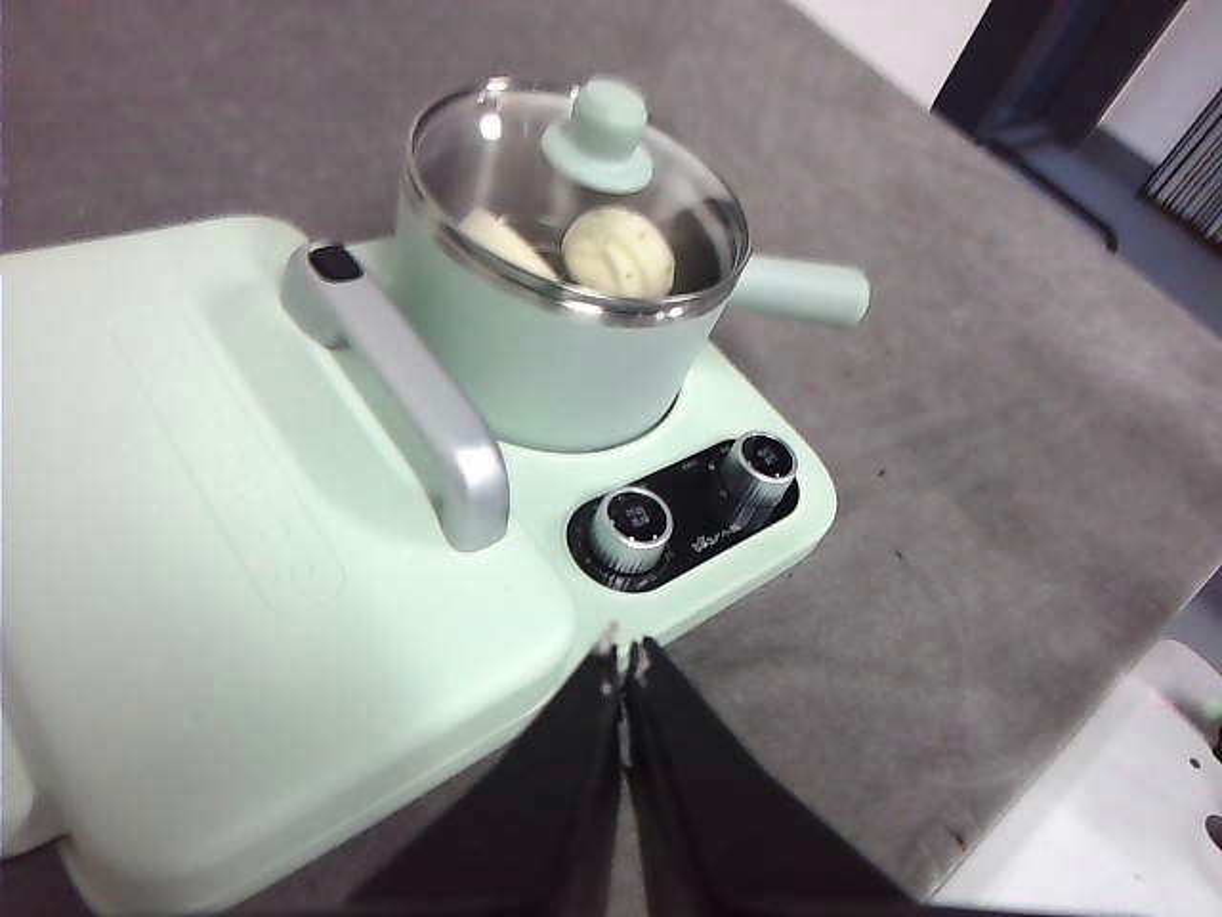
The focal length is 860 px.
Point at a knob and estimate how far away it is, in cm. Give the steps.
Pixel: (631, 526)
Endpoints: (631, 488), (631, 574)
Size in pixels = 574 - 488 = 86 px
Physical size ≈ 3.7 cm
Depth = focal length * physical size / size in pixels = 860 * 3.7 / 86 = 37.0 cm
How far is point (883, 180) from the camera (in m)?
0.816
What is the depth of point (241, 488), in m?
0.305
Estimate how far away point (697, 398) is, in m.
0.457
